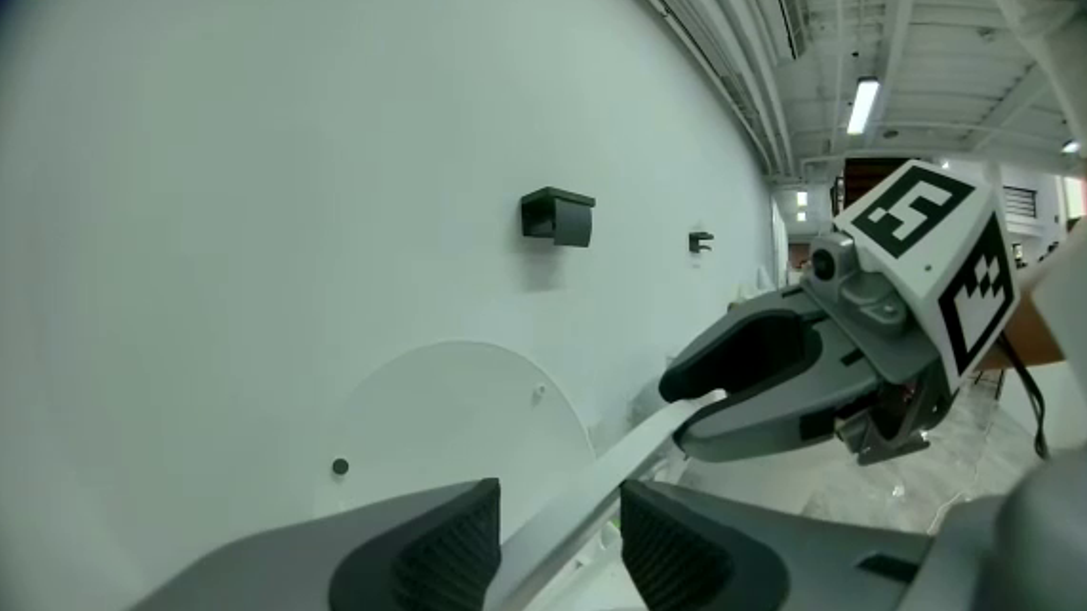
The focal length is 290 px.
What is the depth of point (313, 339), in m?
0.41
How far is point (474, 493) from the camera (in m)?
0.08
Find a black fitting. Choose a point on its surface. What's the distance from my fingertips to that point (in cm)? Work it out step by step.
Where the fingertips would meet: at (582, 474), depth ≈ 11.0 cm
Black fitting: at (554, 214), depth ≈ 63.6 cm
Ahead = object depth − fingertip depth = 63.6 − 11.0 = 52.6 cm
Right of the fingertips ≈ -2.6 cm
Down from the fingertips ≈ -35.3 cm
Distance = √(ahead² + right² + down²) = √(52.6² + (-2.6)² + (-35.3)²) = 63.4 cm
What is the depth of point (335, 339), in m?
0.43
